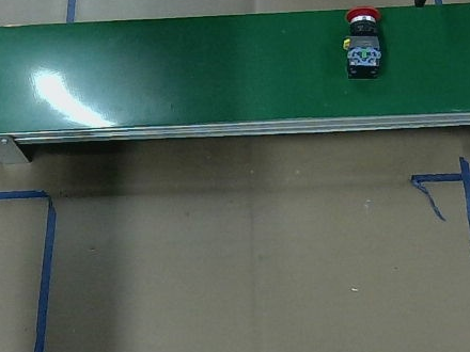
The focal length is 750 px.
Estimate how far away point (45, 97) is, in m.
0.870
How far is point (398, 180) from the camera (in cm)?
87.8
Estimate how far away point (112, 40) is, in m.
0.900
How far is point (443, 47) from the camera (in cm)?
86.9
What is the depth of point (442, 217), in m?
0.858
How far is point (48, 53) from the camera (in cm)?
90.0
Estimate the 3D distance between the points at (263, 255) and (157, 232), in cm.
12.7
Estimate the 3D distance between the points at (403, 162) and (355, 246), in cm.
12.3
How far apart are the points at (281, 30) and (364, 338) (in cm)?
37.4
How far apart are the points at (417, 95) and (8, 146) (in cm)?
48.5
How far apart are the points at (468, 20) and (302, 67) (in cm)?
20.4
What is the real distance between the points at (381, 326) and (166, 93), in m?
0.359
